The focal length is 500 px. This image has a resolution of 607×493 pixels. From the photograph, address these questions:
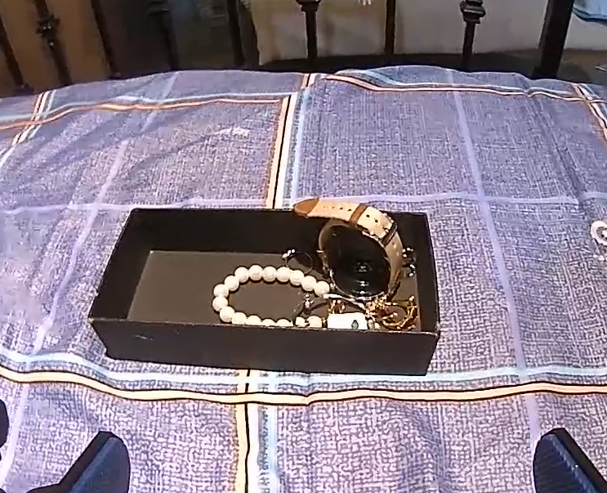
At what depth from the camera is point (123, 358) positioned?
0.295 m

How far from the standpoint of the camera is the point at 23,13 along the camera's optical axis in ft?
2.350

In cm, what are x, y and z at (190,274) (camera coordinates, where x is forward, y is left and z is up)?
(34.4, 7.8, -1.9)

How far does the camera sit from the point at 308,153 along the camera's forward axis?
0.425 m

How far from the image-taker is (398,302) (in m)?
0.316

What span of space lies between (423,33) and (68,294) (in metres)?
1.022

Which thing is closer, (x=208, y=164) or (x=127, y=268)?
(x=127, y=268)

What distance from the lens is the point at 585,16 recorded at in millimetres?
977

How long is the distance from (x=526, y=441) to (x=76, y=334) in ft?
0.924

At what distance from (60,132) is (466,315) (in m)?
0.430

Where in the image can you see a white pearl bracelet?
(247, 293)

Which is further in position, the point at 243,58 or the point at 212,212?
the point at 243,58

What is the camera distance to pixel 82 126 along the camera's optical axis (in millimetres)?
477

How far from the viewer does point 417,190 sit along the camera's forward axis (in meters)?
0.386

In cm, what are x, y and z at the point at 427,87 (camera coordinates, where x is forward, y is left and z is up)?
(48.2, -12.3, 16.3)

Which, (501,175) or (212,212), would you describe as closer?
(212,212)

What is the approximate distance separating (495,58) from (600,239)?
35.16 inches

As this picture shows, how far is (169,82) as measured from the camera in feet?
1.722

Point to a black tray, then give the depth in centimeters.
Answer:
(184, 337), 27.3 centimeters
